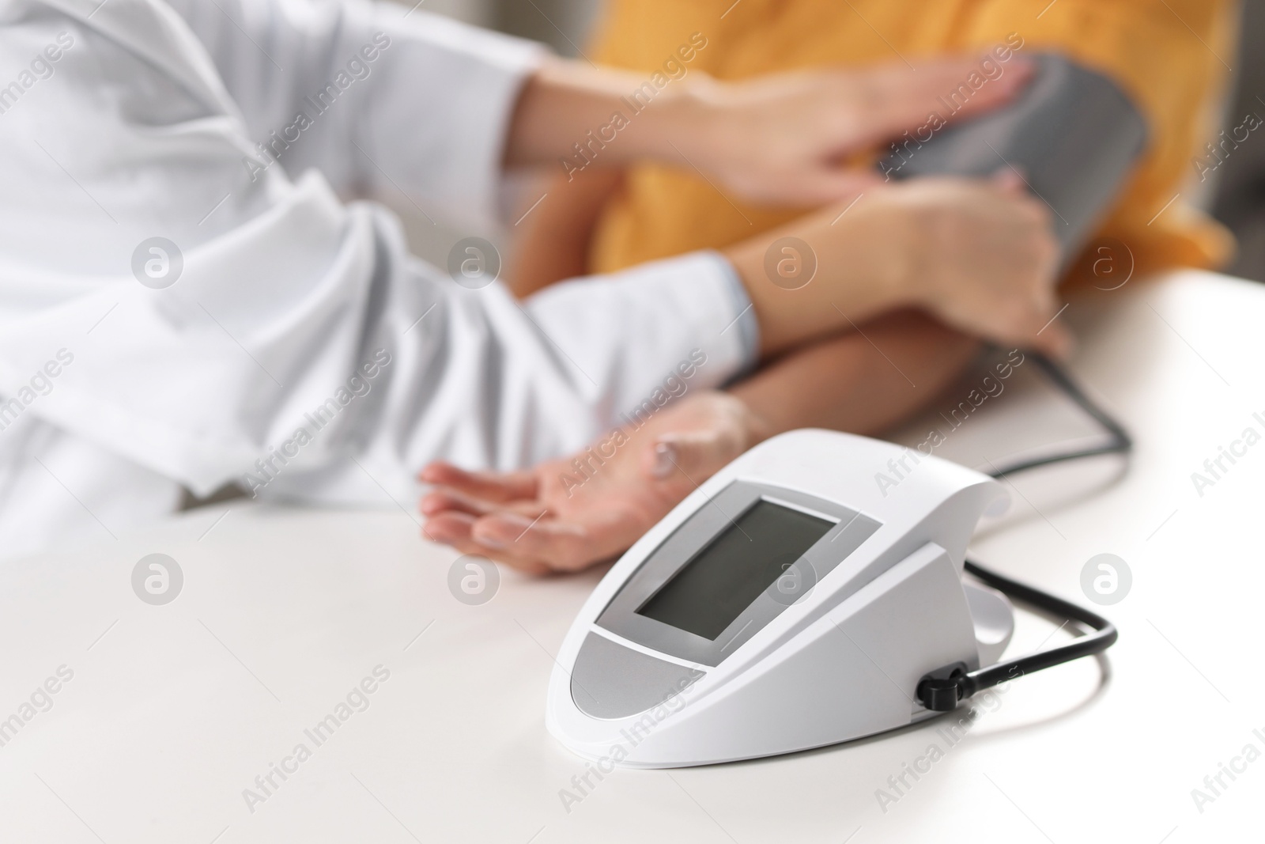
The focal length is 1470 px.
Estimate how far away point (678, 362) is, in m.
0.644
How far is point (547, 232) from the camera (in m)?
0.996
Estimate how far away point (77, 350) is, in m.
0.551
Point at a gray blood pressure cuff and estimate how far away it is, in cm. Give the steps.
Position in the image: (1041, 145)
Edge pixels: (879, 164), (1145, 141)
Size in the image = sqrt((1145 - 879)^2 + (164 - 141)^2) = 267 px
Physical size: about 13.4 cm
Distance = focal length * physical size / size in the image = 1470 * 13.4 / 267 = 73.8 cm
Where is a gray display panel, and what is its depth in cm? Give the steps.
Position in the image: (764, 600)
Edge pixels: (602, 628), (855, 512)
Size in the image = sqrt((855 - 602)^2 + (628 - 512)^2) = 278 px
Physical size: about 8.9 cm
Distance = focal length * physical size / size in the image = 1470 * 8.9 / 278 = 47.1 cm
